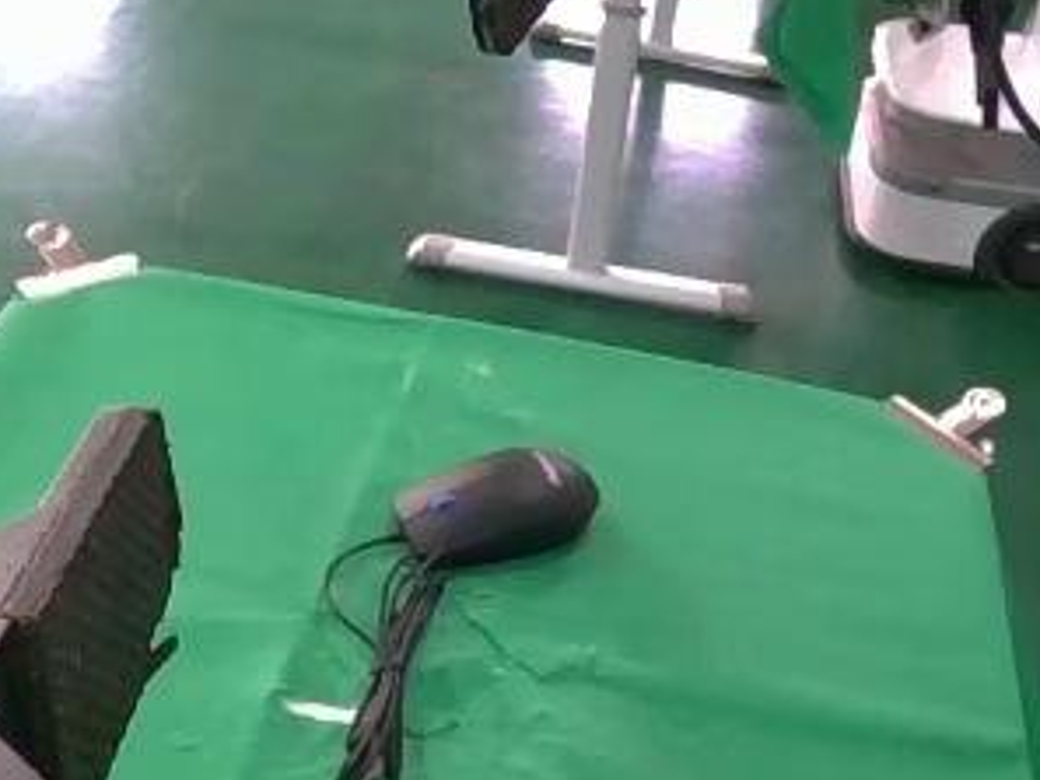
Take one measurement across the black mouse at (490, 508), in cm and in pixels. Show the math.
True span ≈ 9.9 cm
Edges: (402, 526), (598, 487)
Apparent span = sqrt((598 - 402)^2 + (526 - 487)^2) = 200 px
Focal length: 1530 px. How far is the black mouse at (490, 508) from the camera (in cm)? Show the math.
Distance = focal length * true span / apparent span = 1530 * 9.9 / 200 = 75.7 cm
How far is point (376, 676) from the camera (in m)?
0.674
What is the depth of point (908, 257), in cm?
233.6
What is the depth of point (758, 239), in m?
2.427
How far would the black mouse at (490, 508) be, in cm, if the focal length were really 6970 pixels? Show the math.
Distance = focal length * true span / apparent span = 6970 * 9.9 / 200 = 345.0 cm
